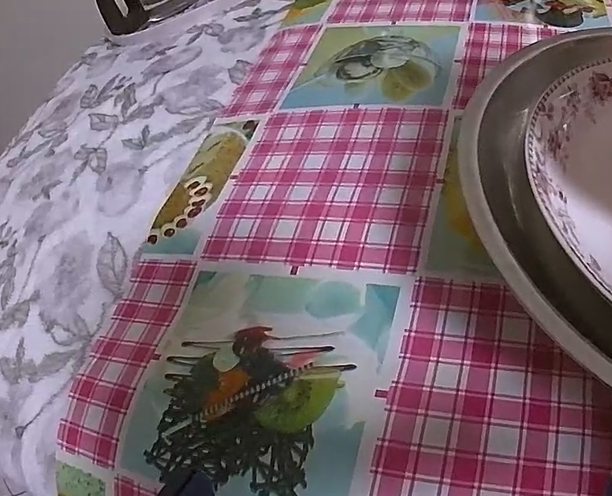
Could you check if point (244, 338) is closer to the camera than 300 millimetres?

yes

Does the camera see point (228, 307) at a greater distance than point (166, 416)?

yes

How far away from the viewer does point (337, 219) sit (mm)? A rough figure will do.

257 millimetres

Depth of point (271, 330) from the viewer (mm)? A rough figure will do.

229 millimetres

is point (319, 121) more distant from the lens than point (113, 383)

yes

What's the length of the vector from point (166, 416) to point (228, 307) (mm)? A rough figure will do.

64 millimetres

